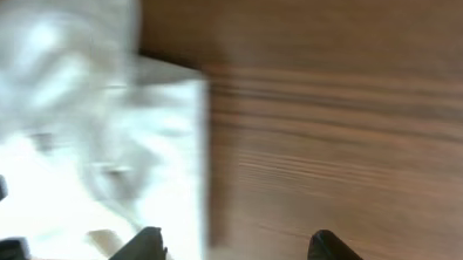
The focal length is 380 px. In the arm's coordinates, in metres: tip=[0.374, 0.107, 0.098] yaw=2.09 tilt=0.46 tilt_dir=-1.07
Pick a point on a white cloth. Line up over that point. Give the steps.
White cloth: pixel (68, 115)
Spot straight below the gripper: (336, 98)
Error right in the image ≈ -0.130 m
Error up in the image ≈ -0.016 m
Image right, in the arm's axes = (cos(yaw), sin(yaw)) = (cos(2.09), sin(2.09)) = (-0.496, 0.868)
Image up, in the arm's axes = (-sin(yaw), cos(yaw)) = (-0.868, -0.496)
Move = error right × image right + error up × image up = -0.130 × (-0.496, 0.868) + (-0.016) × (-0.868, -0.496) = (0.078, -0.105) m
New position = tip + move = (0.374, 0.107) + (0.078, -0.105) = (0.452, 0.002) m
Length of the move = √(0.078² + (-0.105)²) = 0.131 m
Already lined up (within 0.02 m)? 0.131 ≥ 0.02, so no
